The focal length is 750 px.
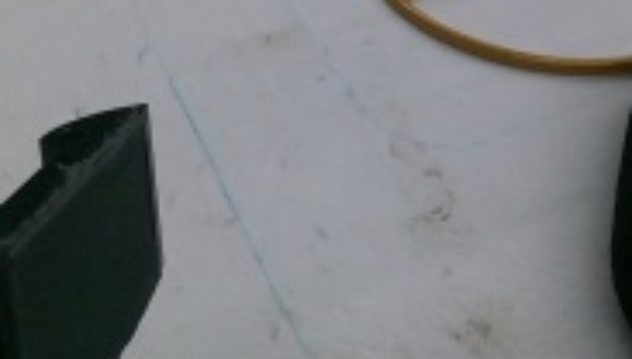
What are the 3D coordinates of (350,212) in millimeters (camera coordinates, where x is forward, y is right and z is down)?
(230, 11, 10)

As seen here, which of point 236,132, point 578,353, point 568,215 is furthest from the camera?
point 236,132

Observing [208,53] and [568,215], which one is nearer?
[568,215]

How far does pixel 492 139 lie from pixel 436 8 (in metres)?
0.070

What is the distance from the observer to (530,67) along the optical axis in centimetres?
26.5

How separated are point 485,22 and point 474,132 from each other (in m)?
0.059

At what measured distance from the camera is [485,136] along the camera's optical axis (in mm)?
247

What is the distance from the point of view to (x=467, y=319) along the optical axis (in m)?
0.206

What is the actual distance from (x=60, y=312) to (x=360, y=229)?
154 millimetres

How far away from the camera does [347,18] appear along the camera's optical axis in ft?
0.944

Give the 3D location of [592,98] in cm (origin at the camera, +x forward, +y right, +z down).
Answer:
(25.6, 9.7, -2.8)

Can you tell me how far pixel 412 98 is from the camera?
0.849 ft

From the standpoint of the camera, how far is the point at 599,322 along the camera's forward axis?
0.667 feet

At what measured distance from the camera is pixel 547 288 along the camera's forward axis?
0.690 feet

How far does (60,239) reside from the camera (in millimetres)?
77

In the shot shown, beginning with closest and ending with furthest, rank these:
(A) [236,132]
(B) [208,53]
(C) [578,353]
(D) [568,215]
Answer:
1. (C) [578,353]
2. (D) [568,215]
3. (A) [236,132]
4. (B) [208,53]

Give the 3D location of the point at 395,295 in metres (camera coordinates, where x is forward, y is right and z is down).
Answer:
(0.212, 0.022, 0.032)

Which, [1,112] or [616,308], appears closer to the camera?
[616,308]

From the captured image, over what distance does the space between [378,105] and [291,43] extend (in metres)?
0.045

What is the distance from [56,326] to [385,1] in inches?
9.42

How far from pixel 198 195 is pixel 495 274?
0.093 metres

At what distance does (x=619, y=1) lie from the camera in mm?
288

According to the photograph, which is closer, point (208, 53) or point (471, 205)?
point (471, 205)
